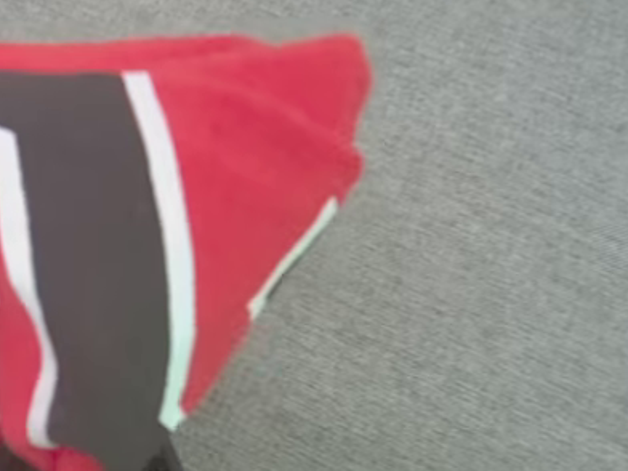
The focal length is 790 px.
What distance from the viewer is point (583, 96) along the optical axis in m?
0.237

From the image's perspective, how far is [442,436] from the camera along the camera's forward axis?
7.45 inches

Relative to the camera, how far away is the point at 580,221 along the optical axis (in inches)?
8.68

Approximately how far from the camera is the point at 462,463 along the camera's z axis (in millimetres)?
188

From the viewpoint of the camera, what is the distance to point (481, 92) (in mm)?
228

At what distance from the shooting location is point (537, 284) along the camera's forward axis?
21.0cm

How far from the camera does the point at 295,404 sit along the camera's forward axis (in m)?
0.182

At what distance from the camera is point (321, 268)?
0.195 metres

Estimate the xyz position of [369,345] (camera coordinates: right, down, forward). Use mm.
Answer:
(12, 25, 192)

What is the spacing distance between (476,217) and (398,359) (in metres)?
0.043

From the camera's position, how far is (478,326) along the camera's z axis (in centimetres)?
20.2

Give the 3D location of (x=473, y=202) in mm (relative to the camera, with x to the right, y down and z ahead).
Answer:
(37, -7, 214)

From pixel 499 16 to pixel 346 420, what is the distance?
0.400 feet

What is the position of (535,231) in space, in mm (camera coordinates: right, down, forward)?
(51, 0, 216)
